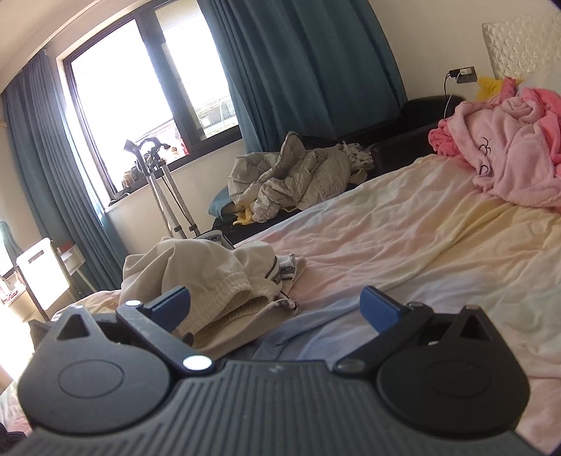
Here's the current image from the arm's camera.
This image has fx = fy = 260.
Prompt: Quick one: depth of the surface at <167, 204>? Answer in a sentence.
Response: The distance between the lens and the surface at <167, 204> is 1.53 metres.

Prompt: Can you tell how far the surface at <79, 265> is from the camera? Answer in a sentence.
Response: The image puts the surface at <79, 265> at a depth of 1.54 metres.

Prompt: How far are the surface at <380, 24> and the surface at <96, 208> from each other? Reply in plain English.
Response: Straight-line distance, the surface at <380, 24> to the surface at <96, 208>: 2.50 metres.

Prompt: What's the distance from my viewpoint to the surface at <380, 24>? Answer in a sentence.
Response: Along the camera's viewing axis, the surface at <380, 24> is 1.39 metres out.

Prompt: Can you estimate how far the surface at <492, 210> is from the surface at <174, 272>? Answer in a sentence.
Response: Taking depth into account, the surface at <174, 272> and the surface at <492, 210> are 0.57 metres apart.

Prompt: What depth would a depth sensor at the camera report for the surface at <492, 210>? Answer in a sentence.
Response: The camera's distance to the surface at <492, 210> comes out to 0.36 metres.

